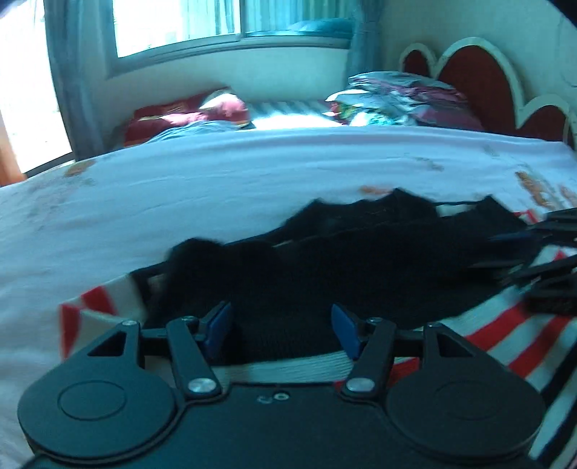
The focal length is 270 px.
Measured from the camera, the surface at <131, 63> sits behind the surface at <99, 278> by 98.9 cm.
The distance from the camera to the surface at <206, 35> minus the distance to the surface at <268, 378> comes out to 117.1 cm.
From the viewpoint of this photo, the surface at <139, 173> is 30.1 cm away.
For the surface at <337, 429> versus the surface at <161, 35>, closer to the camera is the surface at <337, 429>.
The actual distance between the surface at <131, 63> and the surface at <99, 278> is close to 169.9 cm.
